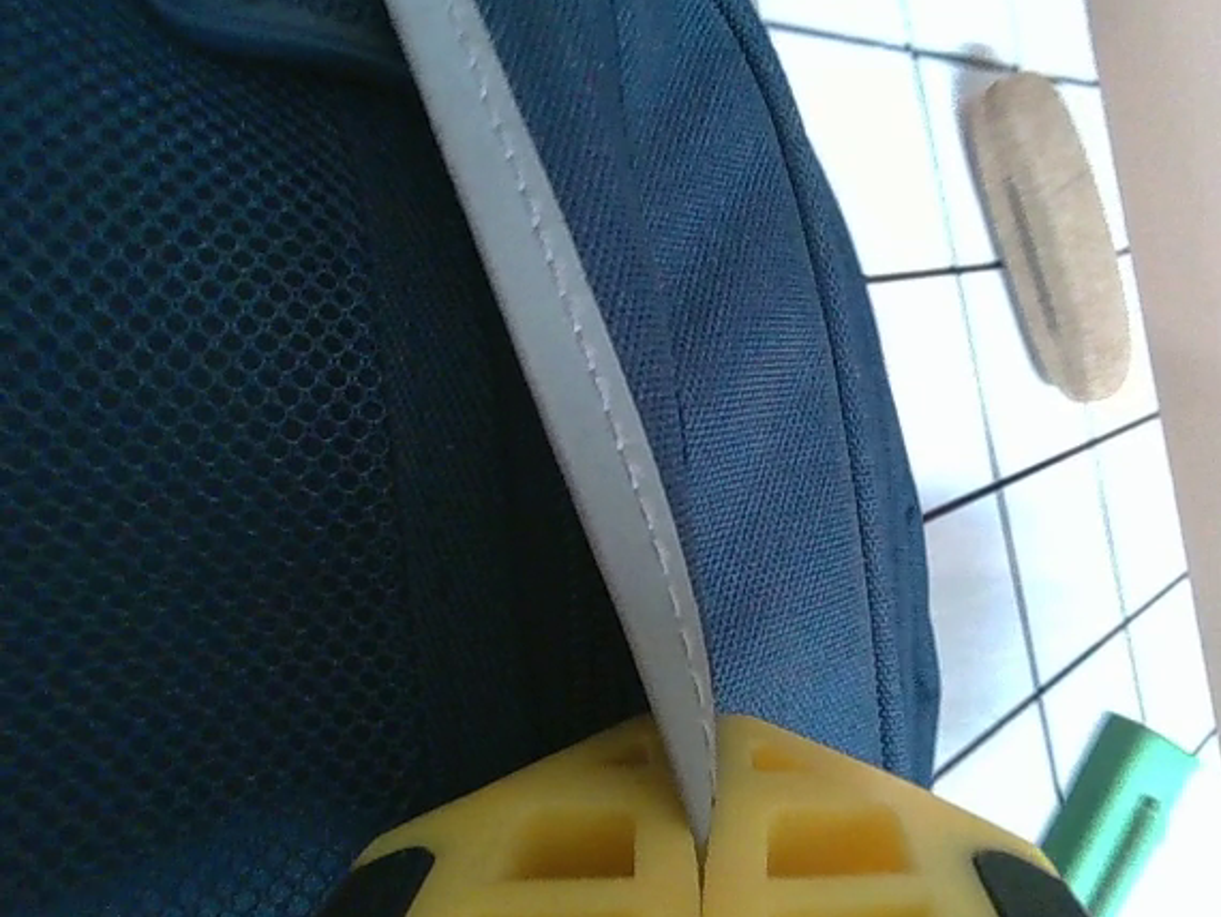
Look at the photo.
Tell me the distance from the viewpoint to the white-tiled counter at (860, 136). I need it in inches.
13.7 inches.
3 inches of clearance, enough for the tan oval case?
Yep.
What's the camera depth reading for the tan oval case, in inches?
15.1 inches.
Can you estimate how long the tan oval case is, in inches?
6.3 inches.
